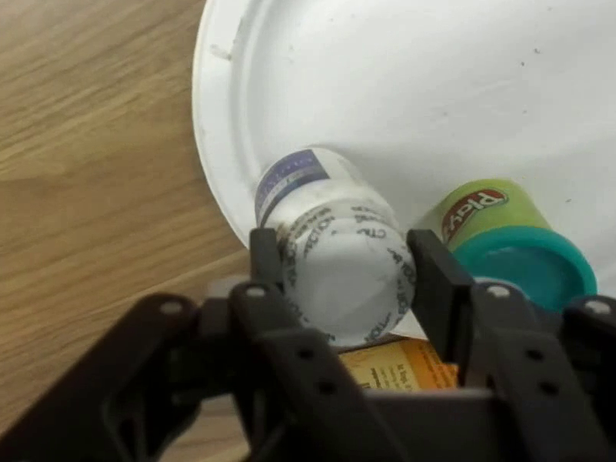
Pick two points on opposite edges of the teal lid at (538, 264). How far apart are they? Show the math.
Actual size ≈ 4.5 cm
Endpoints: (475, 236), (596, 290)
Size in pixels = √((596 − 475)² + (290 − 236)²) = 133 px
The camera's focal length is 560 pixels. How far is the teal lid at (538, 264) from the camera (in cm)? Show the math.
Depth = focal length × actual size ÷ size in pixels = 560 × 4.5 ÷ 133 = 18.9 cm
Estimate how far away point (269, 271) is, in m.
0.138
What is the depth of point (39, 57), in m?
0.230
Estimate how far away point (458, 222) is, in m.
0.224
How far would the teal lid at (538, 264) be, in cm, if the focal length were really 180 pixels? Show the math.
Depth = focal length × actual size ÷ size in pixels = 180 × 4.5 ÷ 133 = 6.1 cm
